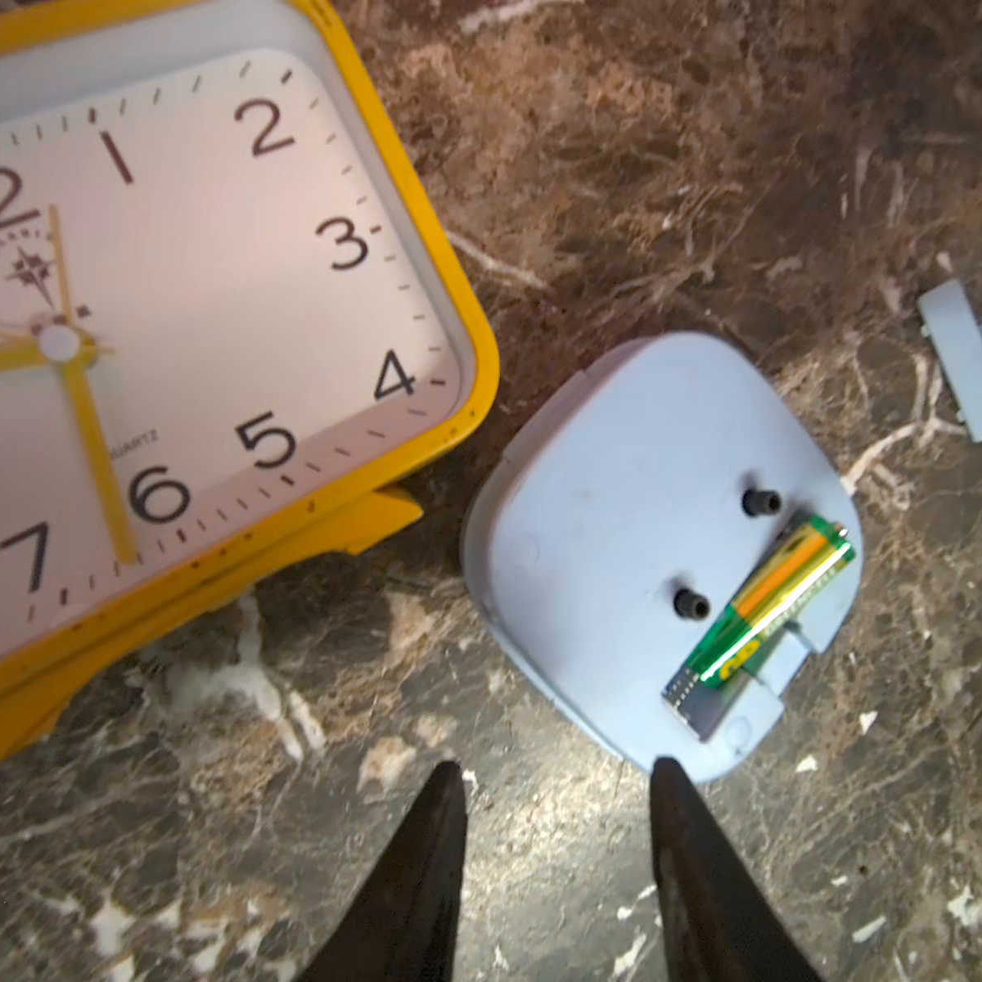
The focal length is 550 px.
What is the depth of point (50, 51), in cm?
9.9
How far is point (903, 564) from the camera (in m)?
0.202
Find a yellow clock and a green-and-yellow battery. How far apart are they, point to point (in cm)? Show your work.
Yellow clock: at (138, 332), depth ≈ 10.9 cm
Green-and-yellow battery: at (815, 550), depth ≈ 13.6 cm
Offset in the image plane ≈ 15.3 cm
Depth offset = 13.6 - 10.9 = 2.7 cm
Distance = √(offset in the image plane² + depth offset²) = √(15.3² + 2.7²) = 15.5 cm
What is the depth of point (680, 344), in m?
0.136
